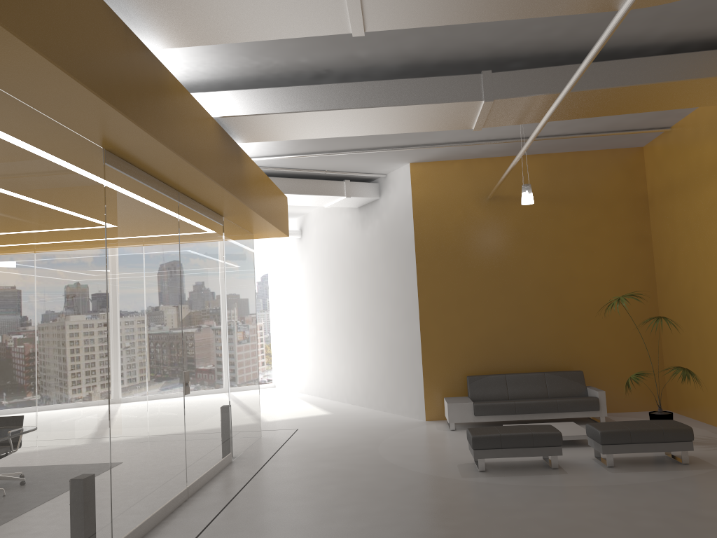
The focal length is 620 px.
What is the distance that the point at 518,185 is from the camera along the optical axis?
1084 centimetres

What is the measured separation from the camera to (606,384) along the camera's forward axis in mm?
10473

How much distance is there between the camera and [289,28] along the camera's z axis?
4.94 metres

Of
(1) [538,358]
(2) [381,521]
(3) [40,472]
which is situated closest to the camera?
(3) [40,472]

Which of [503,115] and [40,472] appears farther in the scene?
[503,115]

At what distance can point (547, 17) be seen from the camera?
230 inches

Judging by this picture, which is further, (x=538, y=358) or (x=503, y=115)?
(x=538, y=358)

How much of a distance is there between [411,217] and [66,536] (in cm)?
786

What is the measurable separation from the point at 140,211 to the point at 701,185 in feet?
24.8

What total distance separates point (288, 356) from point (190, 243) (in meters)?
10.0

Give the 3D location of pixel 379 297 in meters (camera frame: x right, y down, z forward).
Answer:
(0.40, 0.55, 12.09)

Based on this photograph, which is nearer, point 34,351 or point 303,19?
point 34,351

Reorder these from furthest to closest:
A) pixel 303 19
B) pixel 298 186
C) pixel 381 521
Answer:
1. pixel 298 186
2. pixel 381 521
3. pixel 303 19

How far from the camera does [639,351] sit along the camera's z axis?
10.5m

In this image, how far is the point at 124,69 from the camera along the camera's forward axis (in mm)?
4400

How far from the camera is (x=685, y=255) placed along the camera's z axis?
9.43 metres

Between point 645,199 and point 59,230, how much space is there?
31.2 ft

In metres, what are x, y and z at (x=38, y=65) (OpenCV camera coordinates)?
(-1.79, -1.14, 3.48)

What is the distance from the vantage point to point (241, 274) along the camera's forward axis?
934 centimetres

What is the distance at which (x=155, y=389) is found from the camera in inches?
231

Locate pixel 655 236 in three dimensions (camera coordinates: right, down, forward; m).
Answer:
(5.01, -0.55, 10.46)

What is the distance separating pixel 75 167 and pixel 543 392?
7944 millimetres

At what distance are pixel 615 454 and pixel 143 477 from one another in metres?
5.37
